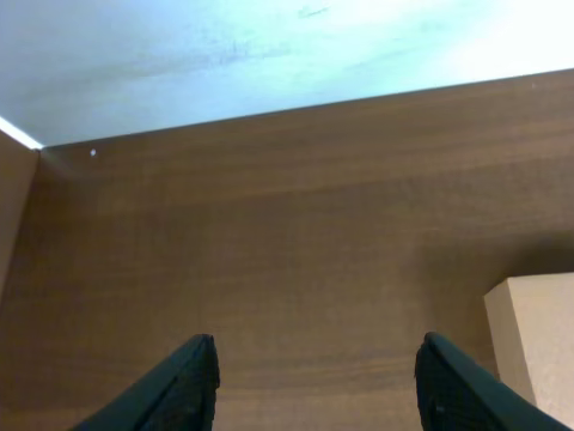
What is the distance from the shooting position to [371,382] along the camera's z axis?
45.0cm

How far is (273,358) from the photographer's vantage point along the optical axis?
19.21 inches

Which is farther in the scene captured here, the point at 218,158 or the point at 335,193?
the point at 218,158

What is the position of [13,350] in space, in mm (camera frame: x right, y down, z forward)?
(-381, 189, 577)

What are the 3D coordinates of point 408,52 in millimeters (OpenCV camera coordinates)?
(170, -229, 529)

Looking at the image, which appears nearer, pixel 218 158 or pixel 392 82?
pixel 392 82

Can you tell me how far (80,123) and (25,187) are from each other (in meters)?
0.147

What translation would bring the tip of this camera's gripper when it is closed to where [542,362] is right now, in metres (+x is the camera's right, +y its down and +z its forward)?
(0.224, 0.100, 0.235)

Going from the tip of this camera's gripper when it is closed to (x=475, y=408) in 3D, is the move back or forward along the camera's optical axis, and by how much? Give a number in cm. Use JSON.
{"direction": "back", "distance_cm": 3.5}

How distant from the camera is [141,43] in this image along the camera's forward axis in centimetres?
51.7

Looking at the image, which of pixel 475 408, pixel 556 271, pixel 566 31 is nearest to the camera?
pixel 475 408

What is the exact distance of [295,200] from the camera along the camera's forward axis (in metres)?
0.570

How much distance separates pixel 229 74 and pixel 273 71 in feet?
0.210

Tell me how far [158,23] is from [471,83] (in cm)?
45.6

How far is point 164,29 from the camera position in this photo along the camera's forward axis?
0.496m

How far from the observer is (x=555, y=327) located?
338 mm

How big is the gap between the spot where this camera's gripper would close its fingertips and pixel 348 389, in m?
0.403

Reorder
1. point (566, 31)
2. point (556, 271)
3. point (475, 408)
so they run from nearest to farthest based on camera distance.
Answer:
1. point (475, 408)
2. point (556, 271)
3. point (566, 31)

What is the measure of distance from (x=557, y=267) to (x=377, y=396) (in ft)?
0.896

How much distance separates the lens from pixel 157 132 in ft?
2.242

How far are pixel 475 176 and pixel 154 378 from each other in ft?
1.772

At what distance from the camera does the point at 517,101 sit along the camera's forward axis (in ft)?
1.810

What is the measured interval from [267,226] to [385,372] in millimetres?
250

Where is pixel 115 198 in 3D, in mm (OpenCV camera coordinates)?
(-272, -28, 646)

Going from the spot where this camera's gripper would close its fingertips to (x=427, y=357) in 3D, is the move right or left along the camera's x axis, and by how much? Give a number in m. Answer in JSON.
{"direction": "right", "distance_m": 0.024}

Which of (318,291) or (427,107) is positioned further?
(427,107)

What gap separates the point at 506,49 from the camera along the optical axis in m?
0.524
